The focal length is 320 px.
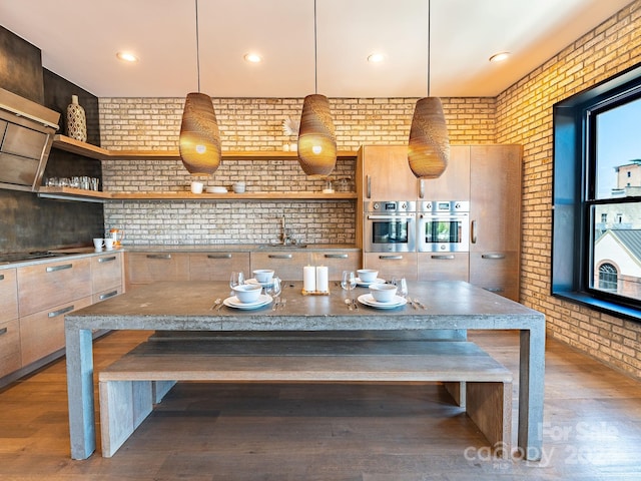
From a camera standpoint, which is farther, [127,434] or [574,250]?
[574,250]

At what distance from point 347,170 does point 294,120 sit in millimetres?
969

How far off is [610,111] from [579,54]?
0.60 metres

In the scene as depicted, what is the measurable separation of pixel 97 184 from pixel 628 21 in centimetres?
546

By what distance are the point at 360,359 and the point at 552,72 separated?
3578 millimetres

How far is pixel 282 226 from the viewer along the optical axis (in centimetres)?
451

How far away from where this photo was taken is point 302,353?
188 cm

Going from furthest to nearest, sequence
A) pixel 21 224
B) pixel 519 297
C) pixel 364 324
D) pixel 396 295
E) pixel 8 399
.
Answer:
1. pixel 519 297
2. pixel 21 224
3. pixel 8 399
4. pixel 396 295
5. pixel 364 324

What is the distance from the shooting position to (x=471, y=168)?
3.84m

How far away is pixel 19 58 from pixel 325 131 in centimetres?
321

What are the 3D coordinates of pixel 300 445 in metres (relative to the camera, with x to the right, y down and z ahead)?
(-0.11, 1.14, 1.81)

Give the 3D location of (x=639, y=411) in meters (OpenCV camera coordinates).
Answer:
(2.09, 1.12, 2.12)

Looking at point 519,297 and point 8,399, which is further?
point 519,297

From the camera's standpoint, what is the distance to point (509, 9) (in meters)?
2.60

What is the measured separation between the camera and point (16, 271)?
2.55m

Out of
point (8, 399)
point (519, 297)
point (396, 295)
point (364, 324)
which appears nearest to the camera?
point (364, 324)

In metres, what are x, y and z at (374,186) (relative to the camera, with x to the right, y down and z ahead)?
(0.64, -0.64, 3.86)

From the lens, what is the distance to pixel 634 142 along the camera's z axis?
108 inches

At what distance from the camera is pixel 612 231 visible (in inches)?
117

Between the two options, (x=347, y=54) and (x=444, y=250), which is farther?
(x=444, y=250)

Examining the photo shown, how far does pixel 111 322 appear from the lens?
162cm

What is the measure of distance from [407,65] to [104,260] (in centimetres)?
394

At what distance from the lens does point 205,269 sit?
12.9 ft
